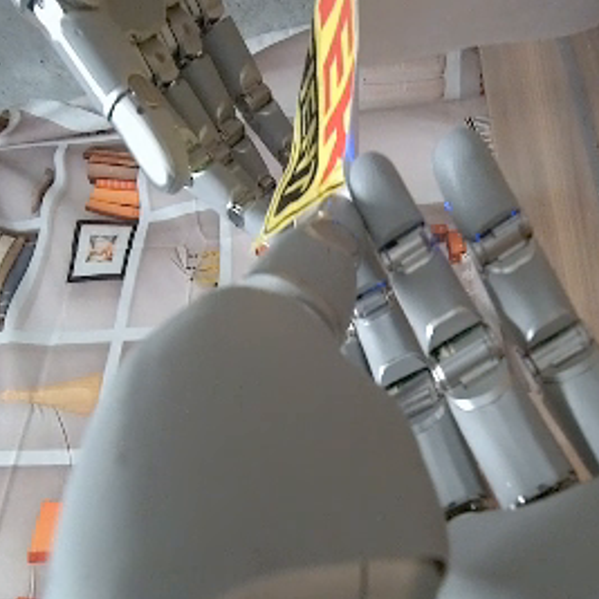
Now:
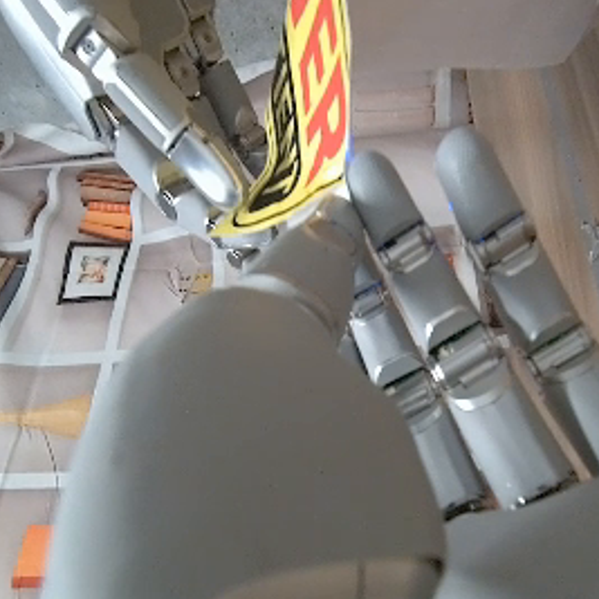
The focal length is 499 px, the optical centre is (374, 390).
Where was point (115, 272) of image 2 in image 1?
[123, 250]
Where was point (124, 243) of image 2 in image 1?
[131, 221]
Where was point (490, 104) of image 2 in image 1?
[502, 73]
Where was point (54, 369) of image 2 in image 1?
[65, 347]
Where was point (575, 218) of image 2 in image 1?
[591, 187]
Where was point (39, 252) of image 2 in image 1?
[47, 231]
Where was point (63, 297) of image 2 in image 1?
[73, 275]
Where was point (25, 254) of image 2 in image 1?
[34, 233]
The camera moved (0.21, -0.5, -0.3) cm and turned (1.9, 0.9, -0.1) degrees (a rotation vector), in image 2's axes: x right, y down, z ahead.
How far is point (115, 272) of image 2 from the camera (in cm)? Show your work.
In image 1: (123, 250)
Lens distortion: small, but non-square pixels can throw off triangulation
Depth: about 73.2 cm
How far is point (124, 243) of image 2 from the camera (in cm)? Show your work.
In image 1: (131, 221)
Lens distortion: small, but non-square pixels can throw off triangulation
Depth: about 75.7 cm
